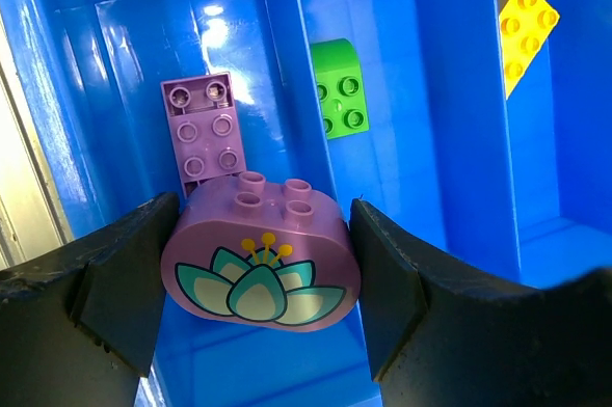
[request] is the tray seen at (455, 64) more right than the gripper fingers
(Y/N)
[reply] Y
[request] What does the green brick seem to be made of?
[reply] Hard, shiny plastic.
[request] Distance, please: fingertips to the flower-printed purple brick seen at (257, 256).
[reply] My estimate: 3.6 centimetres.
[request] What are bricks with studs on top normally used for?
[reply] They are toys that are stuck together to build things.
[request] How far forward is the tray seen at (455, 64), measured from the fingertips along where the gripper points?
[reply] Close to 8.0 centimetres.
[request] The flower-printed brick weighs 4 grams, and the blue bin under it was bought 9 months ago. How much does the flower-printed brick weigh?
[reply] The flower-printed brick weighs 4 grams.
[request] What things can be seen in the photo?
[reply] There are two purple bricks, one with a flower print, a green brick, a yellow brick, blue bins and two black gripper fingers.
